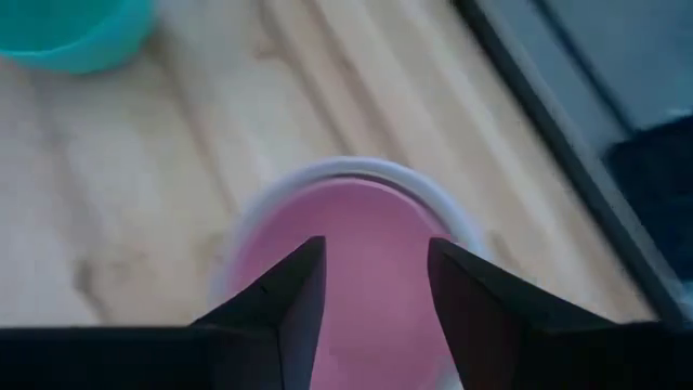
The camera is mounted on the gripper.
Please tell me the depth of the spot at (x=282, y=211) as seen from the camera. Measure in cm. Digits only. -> 23.6
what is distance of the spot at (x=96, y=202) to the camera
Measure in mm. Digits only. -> 300
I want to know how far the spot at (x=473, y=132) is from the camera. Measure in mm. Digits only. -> 357
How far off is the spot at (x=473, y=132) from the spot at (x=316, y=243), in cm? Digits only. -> 30.4
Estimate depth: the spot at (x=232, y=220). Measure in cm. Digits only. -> 31.0
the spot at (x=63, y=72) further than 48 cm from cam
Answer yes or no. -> no
